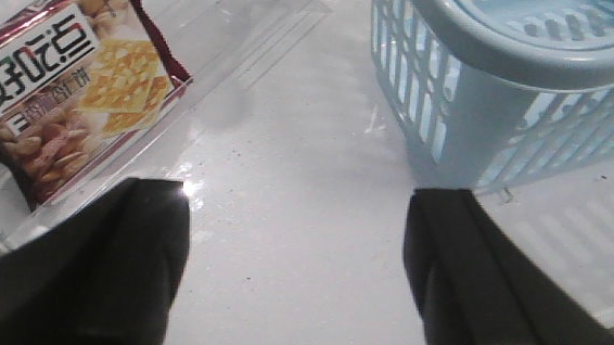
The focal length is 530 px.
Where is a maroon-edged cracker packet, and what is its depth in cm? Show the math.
Position in the image: (78, 73)
Endpoints: (23, 8), (114, 147)
Span in the image = √((114 − 23)² + (147 − 8)²) = 166 px
Real span ≈ 11.4 cm
Depth = focal length × real span ÷ span in the image = 530 × 11.4 ÷ 166 = 36.4 cm
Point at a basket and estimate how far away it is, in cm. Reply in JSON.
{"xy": [510, 8], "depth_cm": 50.3}
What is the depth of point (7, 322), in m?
0.065
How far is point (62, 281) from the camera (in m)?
0.076
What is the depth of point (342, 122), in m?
0.439
